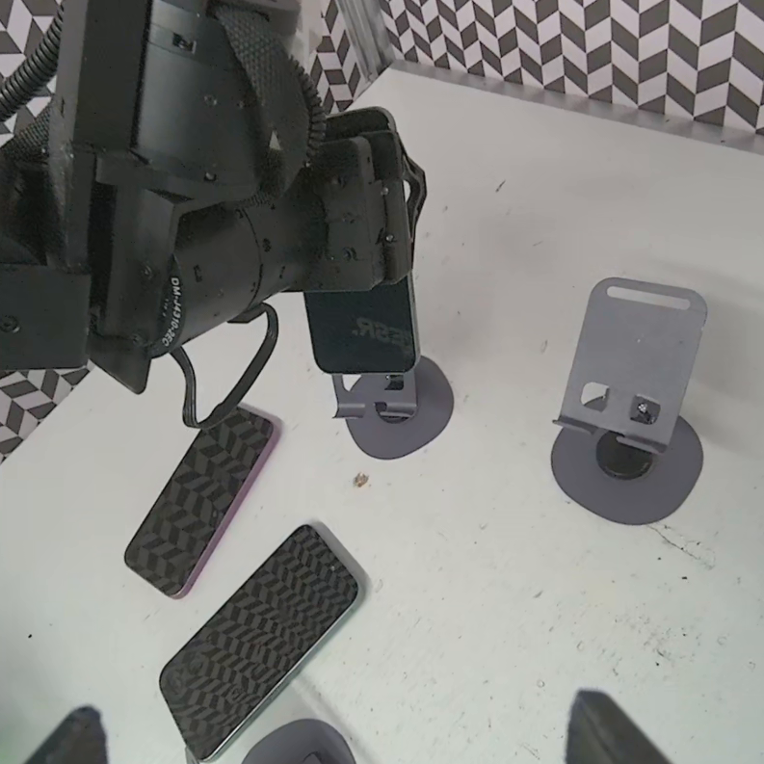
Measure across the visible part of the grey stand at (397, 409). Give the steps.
Real size ≈ 8.2 cm
Edges: (347, 420), (452, 398)
Apparent size = sqrt((452 - 347)^2 + (420 - 398)^2) = 107 px
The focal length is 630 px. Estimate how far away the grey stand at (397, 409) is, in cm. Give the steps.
Depth = focal length * real size / apparent size = 630 * 8.2 / 107 = 48.3 cm
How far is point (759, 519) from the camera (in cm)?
36.5
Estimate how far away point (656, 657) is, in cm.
34.7
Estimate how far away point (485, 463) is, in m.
0.444
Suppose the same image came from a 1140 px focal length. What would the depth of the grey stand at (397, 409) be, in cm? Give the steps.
Depth = focal length * real size / apparent size = 1140 * 8.2 / 107 = 87.4 cm
